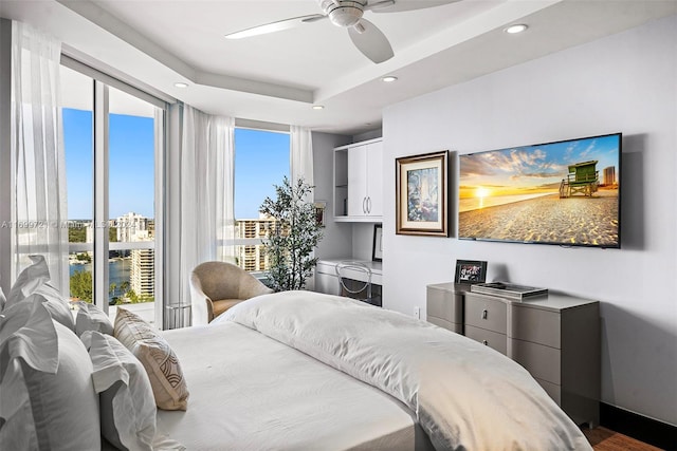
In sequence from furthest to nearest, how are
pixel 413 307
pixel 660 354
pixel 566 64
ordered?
pixel 413 307 → pixel 566 64 → pixel 660 354

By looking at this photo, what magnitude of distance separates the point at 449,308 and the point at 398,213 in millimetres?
1362

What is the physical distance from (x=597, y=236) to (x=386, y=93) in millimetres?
2235

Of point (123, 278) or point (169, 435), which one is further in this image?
point (123, 278)

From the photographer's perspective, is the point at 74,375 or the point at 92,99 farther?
the point at 92,99

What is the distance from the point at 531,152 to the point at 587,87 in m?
0.54

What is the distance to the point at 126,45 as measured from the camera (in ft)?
9.78

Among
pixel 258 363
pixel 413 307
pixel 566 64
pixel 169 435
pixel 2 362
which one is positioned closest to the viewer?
pixel 2 362

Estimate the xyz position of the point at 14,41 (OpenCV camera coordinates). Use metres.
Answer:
(-1.94, -1.10, 2.54)

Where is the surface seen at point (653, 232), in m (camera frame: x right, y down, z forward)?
(1.90, 0.04, 2.56)

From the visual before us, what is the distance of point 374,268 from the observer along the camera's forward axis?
500cm

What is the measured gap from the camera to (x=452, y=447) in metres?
1.42

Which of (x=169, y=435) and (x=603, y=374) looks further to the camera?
(x=603, y=374)

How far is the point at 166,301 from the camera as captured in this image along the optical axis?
4.57 m

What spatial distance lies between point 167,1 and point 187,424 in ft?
7.94

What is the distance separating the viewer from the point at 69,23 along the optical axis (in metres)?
2.63

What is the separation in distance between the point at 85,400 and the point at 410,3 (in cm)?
202

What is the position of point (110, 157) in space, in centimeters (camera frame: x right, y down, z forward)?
(-208, -62, 388)

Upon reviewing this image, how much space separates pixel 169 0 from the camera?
8.52ft

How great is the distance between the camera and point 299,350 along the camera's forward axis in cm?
217

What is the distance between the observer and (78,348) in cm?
123

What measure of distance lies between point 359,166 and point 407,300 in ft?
6.28

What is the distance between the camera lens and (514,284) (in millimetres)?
3305
